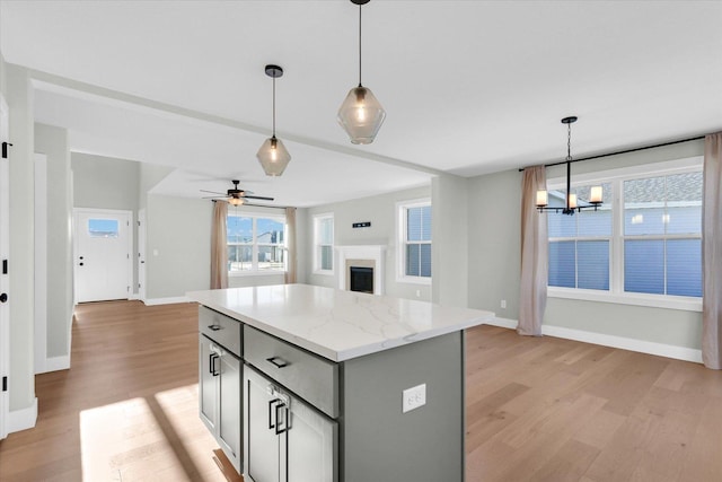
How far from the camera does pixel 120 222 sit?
798cm

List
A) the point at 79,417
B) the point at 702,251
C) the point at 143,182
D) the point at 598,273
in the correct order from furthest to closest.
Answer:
the point at 143,182 > the point at 598,273 > the point at 702,251 > the point at 79,417

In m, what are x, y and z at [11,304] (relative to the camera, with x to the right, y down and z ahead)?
(-2.32, 0.42, 2.25)

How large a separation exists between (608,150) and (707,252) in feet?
4.94

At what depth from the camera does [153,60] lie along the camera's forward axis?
223 cm

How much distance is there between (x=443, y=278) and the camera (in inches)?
208

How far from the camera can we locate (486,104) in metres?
2.91

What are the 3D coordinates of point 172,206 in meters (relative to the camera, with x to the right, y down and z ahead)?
(-4.27, -0.79, 7.66)

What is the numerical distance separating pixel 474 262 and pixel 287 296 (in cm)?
420

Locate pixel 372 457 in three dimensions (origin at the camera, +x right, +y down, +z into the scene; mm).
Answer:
(42, 764, 1196)

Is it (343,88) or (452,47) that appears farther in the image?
(343,88)

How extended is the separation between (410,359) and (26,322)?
8.74 ft

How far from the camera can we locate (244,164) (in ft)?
15.9

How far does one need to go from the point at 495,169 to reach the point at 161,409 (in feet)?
16.6

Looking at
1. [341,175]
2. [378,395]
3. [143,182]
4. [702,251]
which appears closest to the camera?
[378,395]

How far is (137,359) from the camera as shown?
12.4 ft

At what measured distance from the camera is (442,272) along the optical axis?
17.3 ft

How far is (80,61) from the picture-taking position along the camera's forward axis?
7.36ft

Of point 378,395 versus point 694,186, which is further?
point 694,186

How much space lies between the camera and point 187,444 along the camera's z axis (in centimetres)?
217

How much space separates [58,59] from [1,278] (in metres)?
1.46

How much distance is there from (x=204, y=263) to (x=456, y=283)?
5.86 metres

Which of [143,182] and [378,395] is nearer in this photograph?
[378,395]
